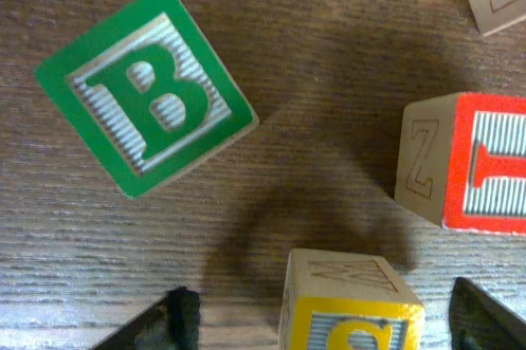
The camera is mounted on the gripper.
Straight-line check: does the wooden cube at <501, 8> lie within 20 centimeters of the fingertips? Format: JSON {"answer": true}
On screen, relative to the wooden block at <352, 310>, is the wooden cube at <501, 8> up or down? Format: JSON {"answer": "up"}
With the wooden cube at <501, 8> as the reference, is the wooden block at <352, 310> to its left or right in the image? Format: JSON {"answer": "left"}
